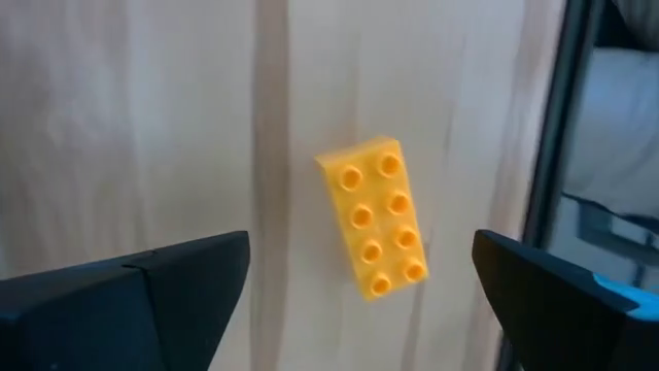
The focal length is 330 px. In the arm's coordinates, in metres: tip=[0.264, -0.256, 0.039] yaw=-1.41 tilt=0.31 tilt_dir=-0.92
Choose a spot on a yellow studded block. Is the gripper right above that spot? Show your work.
Yellow studded block: at (373, 218)
Spot straight below the gripper: (344, 227)
Error right in the picture: about 0.012 m
Error up in the picture: about 0.003 m
Picture right, in the arm's axes = (cos(yaw), sin(yaw)) = (cos(-1.41), sin(-1.41)) = (0.160, -0.987)
Picture up, in the arm's axes = (-sin(yaw), cos(yaw)) = (0.987, 0.160)
Move = error right * picture right + error up * picture up = 0.012 * (0.160, -0.987) + 0.003 * (0.987, 0.160) = (0.005, -0.011) m
Goal = tip + move = (0.264, -0.256) + (0.005, -0.011) = (0.269, -0.267) m
Distance to move = sqrt(0.005^2 + (-0.011)^2) = 0.012 m
Lined up (within 0.02 m)? 0.012 < 0.02, so yes
